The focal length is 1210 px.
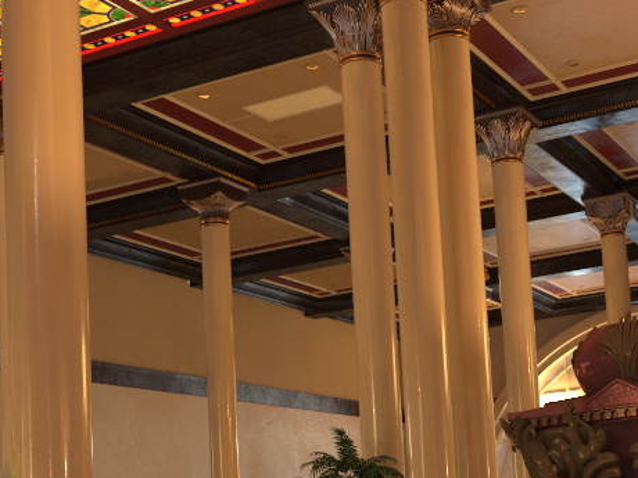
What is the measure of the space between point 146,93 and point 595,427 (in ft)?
35.7

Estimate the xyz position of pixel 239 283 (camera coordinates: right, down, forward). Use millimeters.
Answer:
(-1338, 793, 21131)

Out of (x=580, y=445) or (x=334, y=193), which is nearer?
(x=580, y=445)

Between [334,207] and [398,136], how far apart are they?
27.6ft

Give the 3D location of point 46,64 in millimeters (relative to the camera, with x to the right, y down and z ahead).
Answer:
(-1212, -758, 5707)

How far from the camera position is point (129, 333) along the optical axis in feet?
64.2

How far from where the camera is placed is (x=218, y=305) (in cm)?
1510

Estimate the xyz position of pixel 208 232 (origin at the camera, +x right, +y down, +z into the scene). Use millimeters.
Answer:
(-1346, -57, 15355)

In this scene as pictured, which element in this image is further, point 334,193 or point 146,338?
point 146,338

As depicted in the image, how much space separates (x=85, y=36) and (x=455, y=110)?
3.91m

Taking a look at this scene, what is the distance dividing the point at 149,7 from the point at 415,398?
188 inches

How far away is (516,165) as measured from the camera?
530 inches

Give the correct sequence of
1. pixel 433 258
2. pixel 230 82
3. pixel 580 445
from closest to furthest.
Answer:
pixel 580 445 → pixel 433 258 → pixel 230 82

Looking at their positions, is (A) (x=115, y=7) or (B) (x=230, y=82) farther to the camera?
(B) (x=230, y=82)

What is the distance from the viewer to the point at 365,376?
32.6ft

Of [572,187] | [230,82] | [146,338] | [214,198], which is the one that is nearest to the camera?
[230,82]

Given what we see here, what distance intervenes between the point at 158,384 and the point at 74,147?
14570 mm

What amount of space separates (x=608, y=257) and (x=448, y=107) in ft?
24.8

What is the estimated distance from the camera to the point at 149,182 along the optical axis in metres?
16.5

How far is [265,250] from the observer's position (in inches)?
795

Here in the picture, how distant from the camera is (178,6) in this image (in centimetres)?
1145

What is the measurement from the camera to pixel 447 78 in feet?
33.1

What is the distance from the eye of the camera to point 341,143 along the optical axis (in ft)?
50.1
